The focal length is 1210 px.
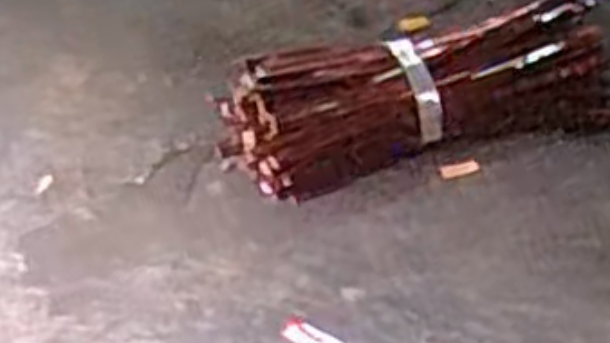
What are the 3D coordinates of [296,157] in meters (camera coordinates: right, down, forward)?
(-0.005, -0.009, 0.784)

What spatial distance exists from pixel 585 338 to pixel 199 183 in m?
0.27

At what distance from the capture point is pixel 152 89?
841mm

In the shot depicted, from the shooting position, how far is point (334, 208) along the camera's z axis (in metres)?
0.78

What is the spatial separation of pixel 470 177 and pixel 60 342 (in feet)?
0.92

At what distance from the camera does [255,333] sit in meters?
0.72

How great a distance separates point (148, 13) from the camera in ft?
2.91

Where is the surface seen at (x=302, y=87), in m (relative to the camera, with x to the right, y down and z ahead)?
(-0.002, -0.055, 0.793)

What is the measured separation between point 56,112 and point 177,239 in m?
0.13

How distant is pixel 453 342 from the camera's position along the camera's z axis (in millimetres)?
702

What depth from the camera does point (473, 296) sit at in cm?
72.2

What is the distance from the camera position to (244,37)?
87.0cm

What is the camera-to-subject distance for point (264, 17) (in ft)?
2.91

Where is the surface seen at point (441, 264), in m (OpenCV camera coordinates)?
(0.084, 0.057, 0.743)

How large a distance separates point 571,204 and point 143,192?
0.28 m

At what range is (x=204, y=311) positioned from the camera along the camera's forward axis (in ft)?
2.41
